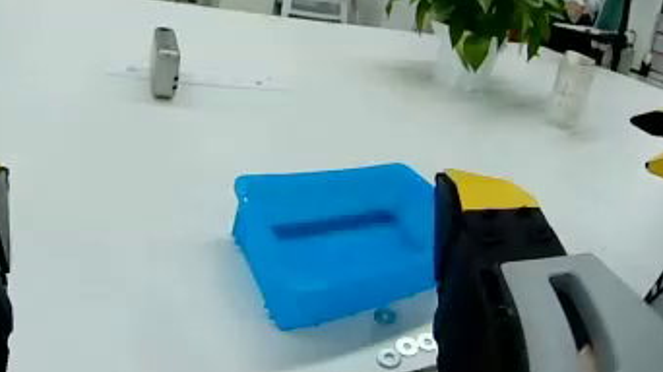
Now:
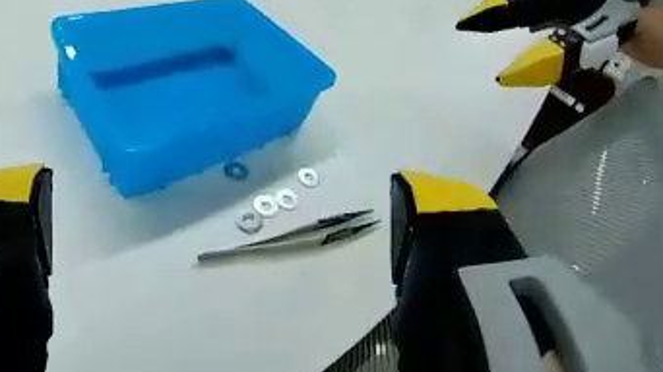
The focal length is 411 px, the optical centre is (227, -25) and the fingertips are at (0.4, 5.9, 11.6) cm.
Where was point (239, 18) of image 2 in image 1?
[402, 184]
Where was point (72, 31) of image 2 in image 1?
[255, 189]
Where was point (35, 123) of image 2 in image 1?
[207, 263]
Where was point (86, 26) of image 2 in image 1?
[266, 186]
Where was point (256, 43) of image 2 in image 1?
[416, 207]
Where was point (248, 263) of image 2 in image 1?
out of view
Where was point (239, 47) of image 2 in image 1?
[400, 211]
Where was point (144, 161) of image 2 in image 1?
[303, 302]
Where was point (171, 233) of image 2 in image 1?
[318, 362]
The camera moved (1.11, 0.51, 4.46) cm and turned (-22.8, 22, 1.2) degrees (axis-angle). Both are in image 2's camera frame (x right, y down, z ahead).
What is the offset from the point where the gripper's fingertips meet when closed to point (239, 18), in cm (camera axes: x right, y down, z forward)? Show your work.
Match in image 1: (402, 184)
Lens distortion: too large to triangulate
Estimated depth ≈ 34.6 cm
Right of the camera = (x - centre x) * depth / focal length = (239 - 227) * 34.6 / 411 = 1.0 cm
Down from the camera = (y - centre y) * depth / focal length = (18 - (-25)) * 34.6 / 411 = 3.6 cm
From the fingertips = (right, down, depth) - fingertips = (1.0, 3.6, 34.6) - (0.4, 5.9, 11.6) = (0.6, -2.3, 23.0) cm
Is that point where the fingertips would close? no
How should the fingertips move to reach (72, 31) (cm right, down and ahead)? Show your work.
Match in image 1: (255, 189)
Lens distortion: too large to triangulate
Estimated depth ≈ 25.8 cm
Right of the camera ≈ -10.3 cm
Down from the camera ≈ 3.7 cm
From the fingertips = (right, down, depth) - fingertips = (-10.3, 3.7, 25.8) - (0.4, 5.9, 11.6) = (-10.7, -2.2, 14.2) cm
Is that point where the fingertips would close? no
